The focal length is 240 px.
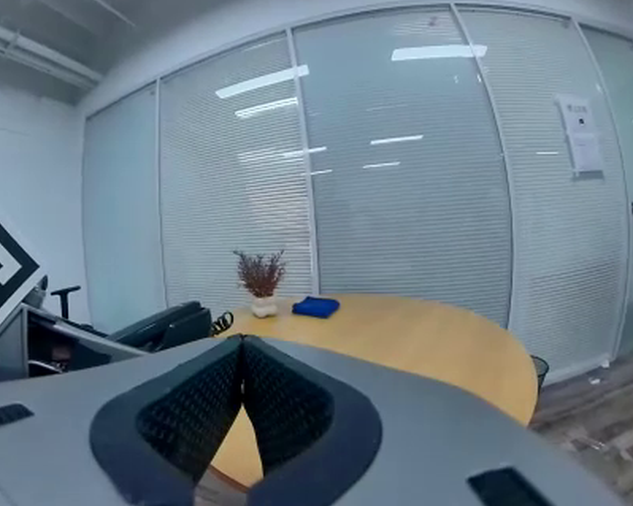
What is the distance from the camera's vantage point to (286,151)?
124.6 centimetres

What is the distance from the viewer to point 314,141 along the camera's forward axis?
1.224m

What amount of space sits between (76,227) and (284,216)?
2.042 metres

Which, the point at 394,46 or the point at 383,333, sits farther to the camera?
the point at 394,46

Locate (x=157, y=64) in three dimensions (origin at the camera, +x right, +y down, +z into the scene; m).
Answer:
(-1.157, -1.490, 1.242)

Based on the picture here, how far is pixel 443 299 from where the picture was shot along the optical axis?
1.247 metres

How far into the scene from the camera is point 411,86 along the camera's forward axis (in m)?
1.123

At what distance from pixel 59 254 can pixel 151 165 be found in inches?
51.81

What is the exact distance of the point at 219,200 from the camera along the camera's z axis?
1328mm

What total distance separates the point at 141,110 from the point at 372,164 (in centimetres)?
173.0

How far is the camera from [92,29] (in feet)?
3.356

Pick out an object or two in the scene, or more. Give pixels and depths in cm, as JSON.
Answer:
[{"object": "handset", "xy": [159, 325], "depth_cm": 18.9}]

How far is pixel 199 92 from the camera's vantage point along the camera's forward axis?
124.8cm

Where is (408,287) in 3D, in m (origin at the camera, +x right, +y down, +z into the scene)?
(0.474, 0.181, 1.265)

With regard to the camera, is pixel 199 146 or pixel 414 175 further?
pixel 199 146

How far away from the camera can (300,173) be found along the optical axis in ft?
4.117

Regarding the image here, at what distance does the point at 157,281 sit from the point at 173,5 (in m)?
2.372

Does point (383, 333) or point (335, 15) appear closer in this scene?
point (383, 333)
